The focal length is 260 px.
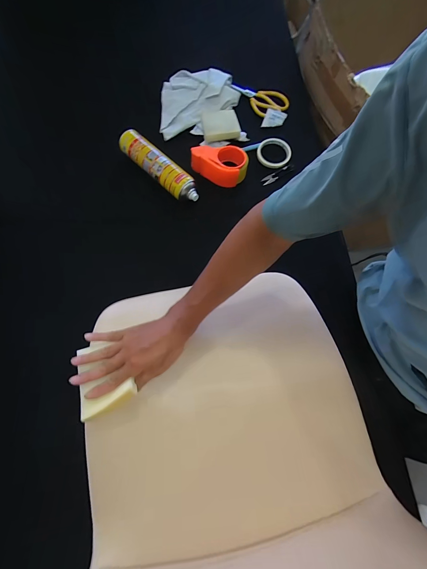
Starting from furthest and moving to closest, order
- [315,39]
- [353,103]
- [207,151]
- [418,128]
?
[315,39]
[353,103]
[207,151]
[418,128]

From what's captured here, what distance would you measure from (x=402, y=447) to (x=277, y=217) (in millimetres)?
500

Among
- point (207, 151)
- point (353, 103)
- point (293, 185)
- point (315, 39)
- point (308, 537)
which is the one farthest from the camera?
point (315, 39)

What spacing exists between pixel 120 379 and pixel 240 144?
673mm

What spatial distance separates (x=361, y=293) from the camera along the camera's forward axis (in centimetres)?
51.9

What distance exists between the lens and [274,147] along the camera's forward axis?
2.425 ft

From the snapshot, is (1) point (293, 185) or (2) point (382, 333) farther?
(2) point (382, 333)

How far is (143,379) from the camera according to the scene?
1.414 ft

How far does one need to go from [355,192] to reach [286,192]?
94mm

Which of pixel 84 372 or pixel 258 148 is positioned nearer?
pixel 84 372

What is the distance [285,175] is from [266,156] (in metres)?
0.094

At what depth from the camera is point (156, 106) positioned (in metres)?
0.734

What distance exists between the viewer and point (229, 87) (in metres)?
0.772

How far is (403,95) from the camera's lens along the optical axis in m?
0.209

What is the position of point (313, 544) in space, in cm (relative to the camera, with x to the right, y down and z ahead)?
(14.4, 37.8, 40.9)

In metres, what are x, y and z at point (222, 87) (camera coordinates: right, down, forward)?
(0.025, -0.585, 0.751)

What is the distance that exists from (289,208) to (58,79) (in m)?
0.634

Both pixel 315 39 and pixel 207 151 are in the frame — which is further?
pixel 315 39

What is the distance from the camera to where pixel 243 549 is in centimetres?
41.9

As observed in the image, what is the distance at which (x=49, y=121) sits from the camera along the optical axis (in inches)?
27.26

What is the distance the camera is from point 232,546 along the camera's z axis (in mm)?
420

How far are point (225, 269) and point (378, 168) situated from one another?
238mm

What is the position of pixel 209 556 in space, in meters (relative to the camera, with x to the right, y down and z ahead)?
(-0.007, 0.405, 0.414)
